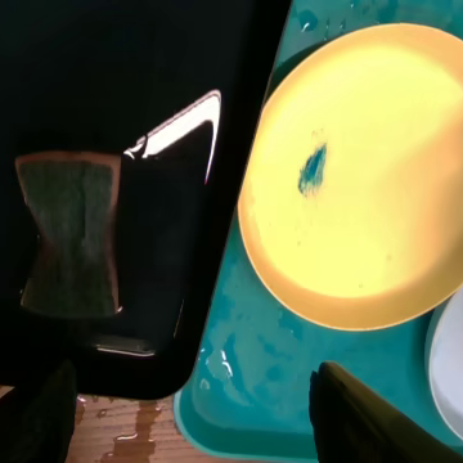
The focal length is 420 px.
(1) Which side of the image, left or right, is farther from the wet brown-green sponge?
a. right
b. left
Solution: a. right
(2) Would shoving the wet brown-green sponge rightward bring it closer to the middle of the picture?
a. yes
b. no
Solution: a. yes
